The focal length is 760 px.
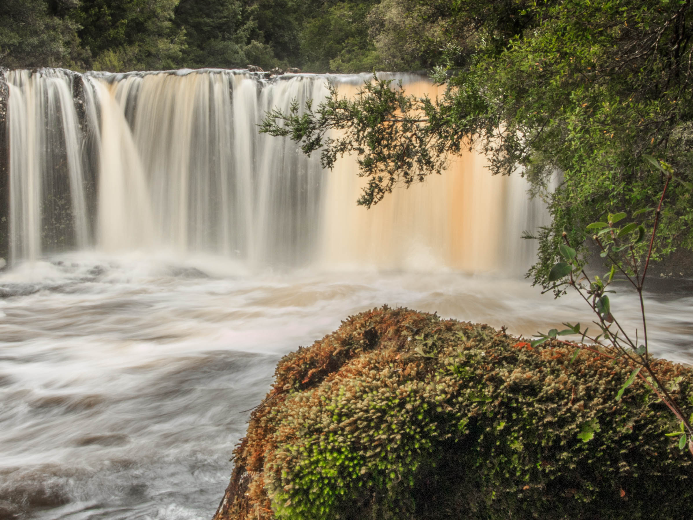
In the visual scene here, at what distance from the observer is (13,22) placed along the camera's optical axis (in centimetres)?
1781

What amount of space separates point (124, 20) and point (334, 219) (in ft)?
39.5

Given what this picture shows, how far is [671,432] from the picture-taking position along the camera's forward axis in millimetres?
2397

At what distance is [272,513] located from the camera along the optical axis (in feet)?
8.57

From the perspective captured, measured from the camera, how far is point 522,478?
2454mm

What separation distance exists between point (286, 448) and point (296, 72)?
57.5ft

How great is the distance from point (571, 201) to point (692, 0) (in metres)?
2.00

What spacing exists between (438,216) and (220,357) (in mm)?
8245

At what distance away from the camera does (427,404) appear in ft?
8.48

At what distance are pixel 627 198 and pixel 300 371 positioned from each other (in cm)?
343

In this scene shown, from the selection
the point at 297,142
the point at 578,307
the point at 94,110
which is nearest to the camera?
the point at 297,142

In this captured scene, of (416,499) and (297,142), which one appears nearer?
(416,499)

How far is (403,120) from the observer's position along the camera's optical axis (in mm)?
6371

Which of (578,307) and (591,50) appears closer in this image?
(591,50)

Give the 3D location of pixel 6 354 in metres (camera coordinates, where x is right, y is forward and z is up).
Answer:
(-4.48, 9.85, -1.24)

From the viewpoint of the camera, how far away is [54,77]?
1674 centimetres

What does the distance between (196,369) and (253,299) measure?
4.80 m

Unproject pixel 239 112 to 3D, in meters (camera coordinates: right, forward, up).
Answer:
(-2.56, 17.75, 3.53)

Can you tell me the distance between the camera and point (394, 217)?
17197mm

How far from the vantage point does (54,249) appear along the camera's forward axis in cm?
1727

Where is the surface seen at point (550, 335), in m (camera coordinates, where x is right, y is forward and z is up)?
(0.65, 2.51, -0.24)

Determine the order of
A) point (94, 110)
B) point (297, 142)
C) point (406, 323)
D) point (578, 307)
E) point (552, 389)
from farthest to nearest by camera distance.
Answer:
1. point (94, 110)
2. point (578, 307)
3. point (297, 142)
4. point (406, 323)
5. point (552, 389)

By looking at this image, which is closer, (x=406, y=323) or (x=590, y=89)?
(x=406, y=323)
